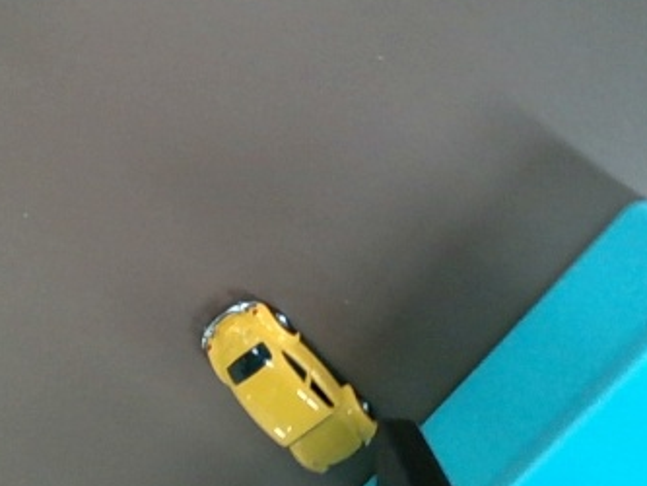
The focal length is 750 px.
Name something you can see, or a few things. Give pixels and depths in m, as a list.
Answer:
- car (288,383): 0.399 m

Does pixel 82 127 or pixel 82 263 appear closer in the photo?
pixel 82 127

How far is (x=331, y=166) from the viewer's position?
0.394 m

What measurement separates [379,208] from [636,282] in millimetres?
122

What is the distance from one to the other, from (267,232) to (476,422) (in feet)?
0.459

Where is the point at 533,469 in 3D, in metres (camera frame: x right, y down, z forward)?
(0.084, 0.092, 0.336)

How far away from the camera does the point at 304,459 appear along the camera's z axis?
17.06 inches

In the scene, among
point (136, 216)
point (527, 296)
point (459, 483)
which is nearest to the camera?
point (459, 483)

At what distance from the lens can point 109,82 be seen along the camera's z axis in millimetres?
369

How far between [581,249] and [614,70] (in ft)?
0.309

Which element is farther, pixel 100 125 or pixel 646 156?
pixel 646 156

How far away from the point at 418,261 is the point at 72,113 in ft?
0.653

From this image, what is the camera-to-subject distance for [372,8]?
14.39 inches

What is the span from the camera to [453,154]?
39.5 centimetres

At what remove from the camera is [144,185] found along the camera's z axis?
1.282ft

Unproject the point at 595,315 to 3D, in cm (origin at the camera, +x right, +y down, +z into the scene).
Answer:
(12.3, 3.2, 37.2)

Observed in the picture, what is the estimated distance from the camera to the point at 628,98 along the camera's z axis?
391 millimetres

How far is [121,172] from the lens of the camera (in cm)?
38.7
